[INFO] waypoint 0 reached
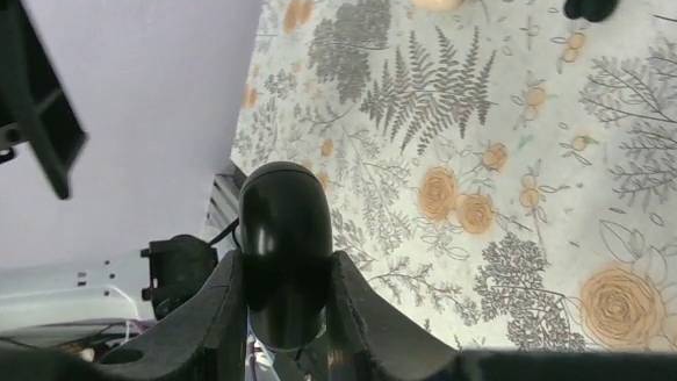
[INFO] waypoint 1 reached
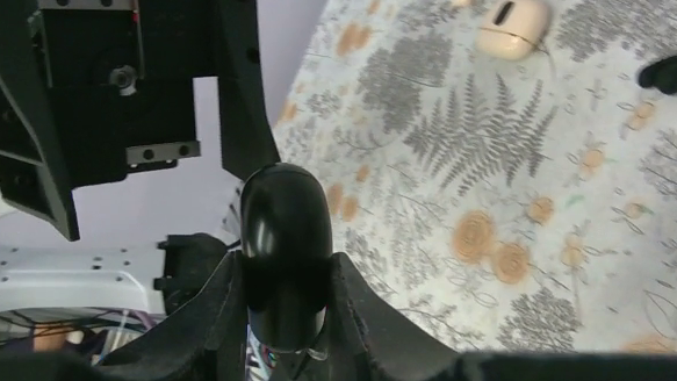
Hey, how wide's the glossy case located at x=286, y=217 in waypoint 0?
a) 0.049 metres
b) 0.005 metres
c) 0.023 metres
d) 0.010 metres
c)
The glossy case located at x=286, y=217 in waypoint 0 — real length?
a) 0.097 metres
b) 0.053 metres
b)
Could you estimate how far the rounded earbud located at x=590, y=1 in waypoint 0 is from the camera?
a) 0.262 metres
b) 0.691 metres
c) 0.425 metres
a)
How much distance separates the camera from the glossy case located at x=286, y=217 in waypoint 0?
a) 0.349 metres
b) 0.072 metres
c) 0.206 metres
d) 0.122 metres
d)
